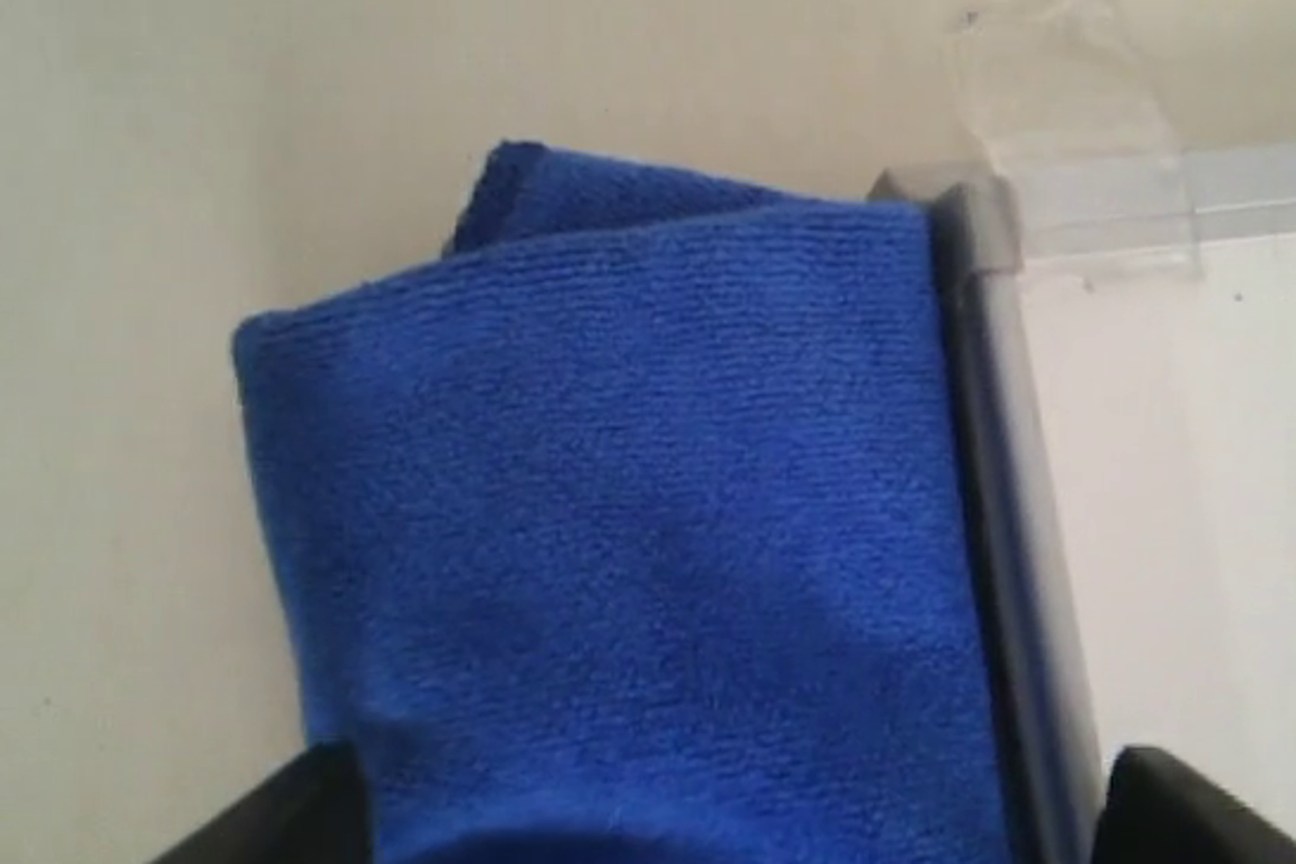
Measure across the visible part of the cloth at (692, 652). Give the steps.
Real size ≈ 7.2 cm
Edge pixels: (305, 707), (977, 613)
Apparent size = √((977 - 305)² + (707 - 613)²) = 679 px
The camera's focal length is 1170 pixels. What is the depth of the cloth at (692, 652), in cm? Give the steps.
Distance = focal length × real size / apparent size = 1170 × 7.2 / 679 = 12.4 cm
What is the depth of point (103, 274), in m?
0.148
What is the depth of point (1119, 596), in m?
0.156
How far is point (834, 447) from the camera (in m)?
0.123
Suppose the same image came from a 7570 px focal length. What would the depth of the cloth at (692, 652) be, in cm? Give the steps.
Distance = focal length × real size / apparent size = 7570 × 7.2 / 679 = 80.3 cm
